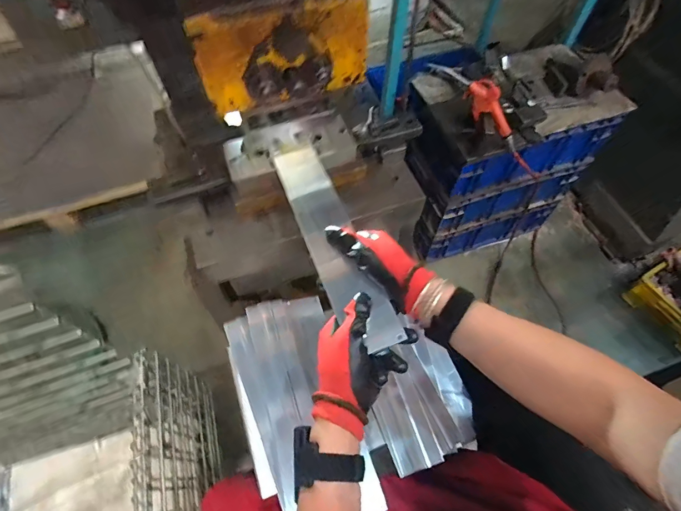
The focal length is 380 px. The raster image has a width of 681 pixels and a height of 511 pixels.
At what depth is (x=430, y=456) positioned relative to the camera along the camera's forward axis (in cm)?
51.3

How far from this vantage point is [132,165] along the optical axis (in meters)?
1.553

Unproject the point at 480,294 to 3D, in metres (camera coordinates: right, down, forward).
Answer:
(0.493, 0.136, 1.324)

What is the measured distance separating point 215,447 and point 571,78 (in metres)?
1.229

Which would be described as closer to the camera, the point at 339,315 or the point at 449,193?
the point at 339,315

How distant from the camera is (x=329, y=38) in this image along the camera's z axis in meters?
0.364

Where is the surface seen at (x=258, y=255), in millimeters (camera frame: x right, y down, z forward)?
(-124, 0, 568)

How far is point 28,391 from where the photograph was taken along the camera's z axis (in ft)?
2.020

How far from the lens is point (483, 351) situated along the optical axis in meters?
0.388

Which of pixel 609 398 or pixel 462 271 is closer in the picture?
pixel 609 398

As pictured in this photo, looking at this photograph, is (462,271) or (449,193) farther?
(462,271)

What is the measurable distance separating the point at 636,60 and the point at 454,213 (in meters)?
0.644

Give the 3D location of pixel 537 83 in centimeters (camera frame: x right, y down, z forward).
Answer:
(52.0, -45.4, 99.3)

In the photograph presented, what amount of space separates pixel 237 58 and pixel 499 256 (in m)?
1.167

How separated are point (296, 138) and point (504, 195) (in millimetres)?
806

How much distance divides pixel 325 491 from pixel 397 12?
3.045ft

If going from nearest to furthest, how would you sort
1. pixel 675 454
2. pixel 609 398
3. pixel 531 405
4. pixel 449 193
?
1. pixel 675 454
2. pixel 609 398
3. pixel 531 405
4. pixel 449 193

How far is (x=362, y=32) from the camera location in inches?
14.73

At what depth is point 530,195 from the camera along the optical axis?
1.159 metres

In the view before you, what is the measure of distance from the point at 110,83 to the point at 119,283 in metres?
0.751

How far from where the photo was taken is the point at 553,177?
1.091m

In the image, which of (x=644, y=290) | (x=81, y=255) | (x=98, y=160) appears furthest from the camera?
(x=98, y=160)

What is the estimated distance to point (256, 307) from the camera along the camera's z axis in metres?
0.631
